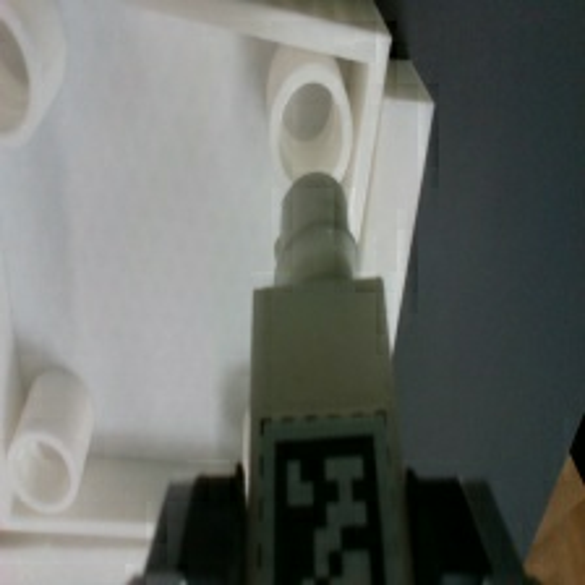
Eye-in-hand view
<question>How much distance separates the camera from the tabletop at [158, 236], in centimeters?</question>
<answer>20.4</answer>
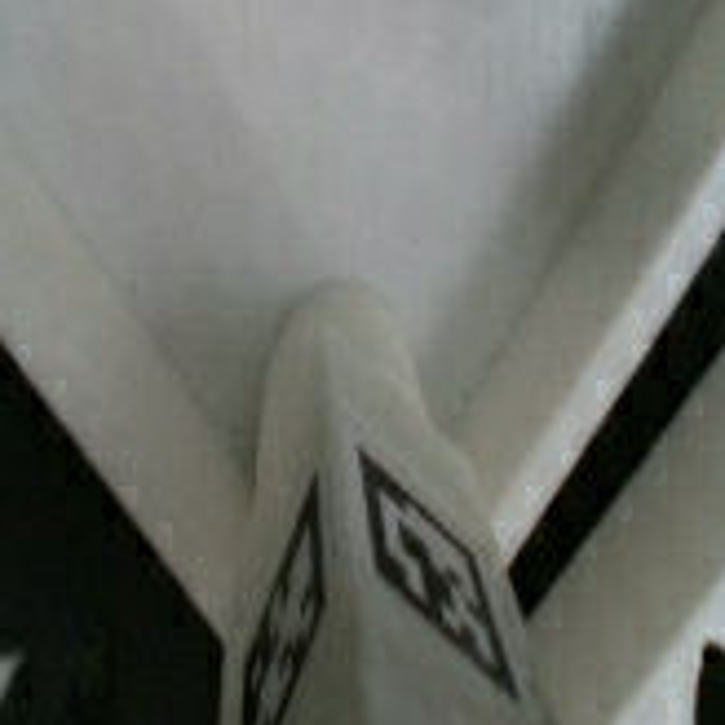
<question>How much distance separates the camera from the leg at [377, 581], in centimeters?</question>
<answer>7.4</answer>
